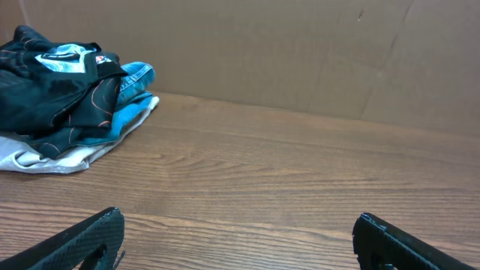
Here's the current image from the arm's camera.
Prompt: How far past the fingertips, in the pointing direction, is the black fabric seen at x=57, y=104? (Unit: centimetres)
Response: It's 22.7 cm.

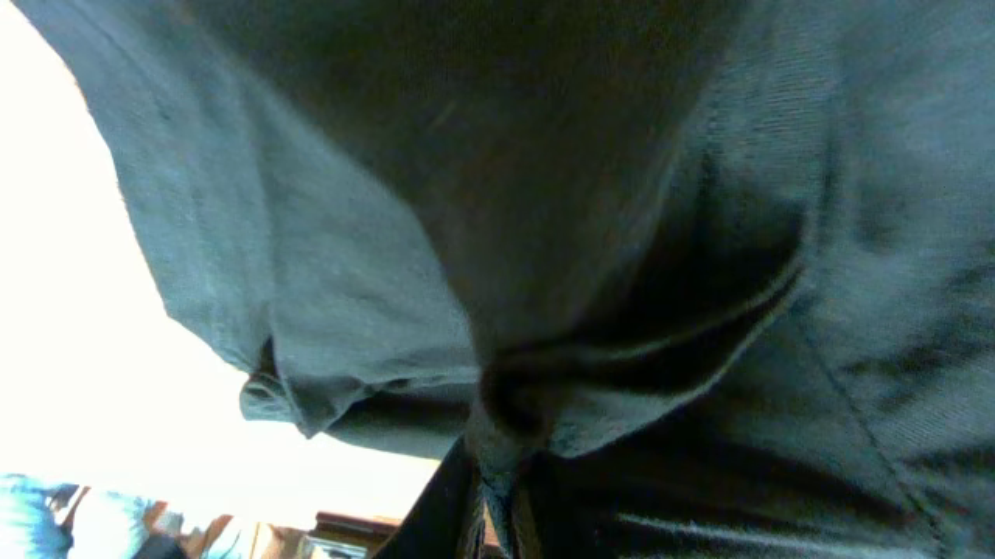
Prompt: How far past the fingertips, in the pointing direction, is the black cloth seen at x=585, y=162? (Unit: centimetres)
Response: It's 5.4 cm.

